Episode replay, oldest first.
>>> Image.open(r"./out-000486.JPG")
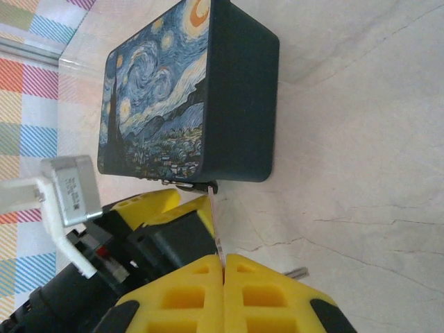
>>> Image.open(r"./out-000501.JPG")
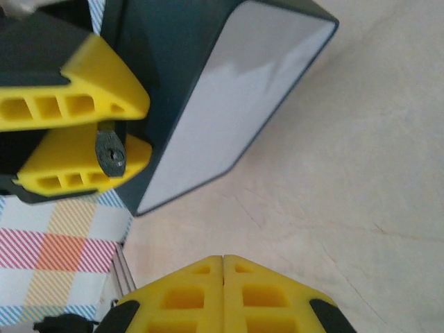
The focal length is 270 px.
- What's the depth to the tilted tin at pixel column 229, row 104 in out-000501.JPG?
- 16.0 cm
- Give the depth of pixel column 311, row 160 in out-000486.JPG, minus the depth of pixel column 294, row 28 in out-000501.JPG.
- 5.4 cm
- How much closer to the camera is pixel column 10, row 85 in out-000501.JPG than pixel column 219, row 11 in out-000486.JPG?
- 7.4 cm
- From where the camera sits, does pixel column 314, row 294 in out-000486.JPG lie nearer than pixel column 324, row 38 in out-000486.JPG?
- yes
